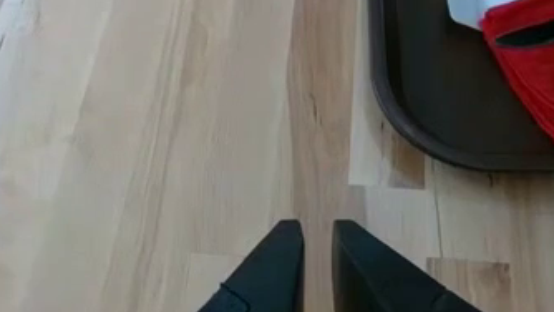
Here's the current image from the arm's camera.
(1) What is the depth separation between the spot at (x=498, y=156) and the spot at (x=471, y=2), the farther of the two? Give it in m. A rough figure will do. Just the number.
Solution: 0.06
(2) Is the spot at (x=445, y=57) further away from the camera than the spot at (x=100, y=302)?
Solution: yes
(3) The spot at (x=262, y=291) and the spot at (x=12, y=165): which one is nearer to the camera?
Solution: spot at (x=262, y=291)
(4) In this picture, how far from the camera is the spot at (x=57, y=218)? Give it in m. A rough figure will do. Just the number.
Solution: 0.32
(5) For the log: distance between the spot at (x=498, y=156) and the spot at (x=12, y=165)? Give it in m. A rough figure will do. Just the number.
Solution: 0.29
